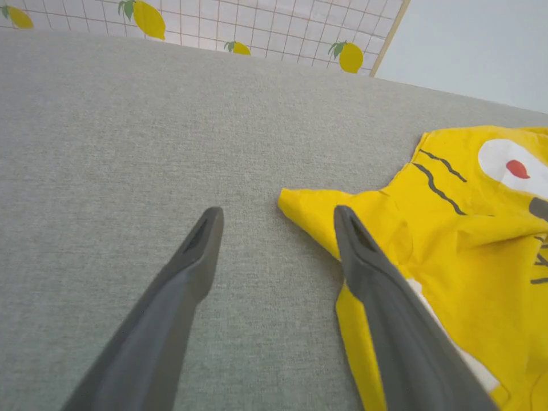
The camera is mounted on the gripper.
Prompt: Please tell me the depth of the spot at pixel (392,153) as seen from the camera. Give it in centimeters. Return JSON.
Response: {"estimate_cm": 26.4}

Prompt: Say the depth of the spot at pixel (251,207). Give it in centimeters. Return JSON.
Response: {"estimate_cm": 18.9}

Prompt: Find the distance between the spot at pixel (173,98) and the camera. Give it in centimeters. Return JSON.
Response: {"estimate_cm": 24.8}

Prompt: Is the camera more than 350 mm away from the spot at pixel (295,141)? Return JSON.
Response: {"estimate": false}

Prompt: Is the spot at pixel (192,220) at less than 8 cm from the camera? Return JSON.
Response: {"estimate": false}

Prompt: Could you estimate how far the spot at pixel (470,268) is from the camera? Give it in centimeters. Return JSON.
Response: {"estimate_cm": 18.8}

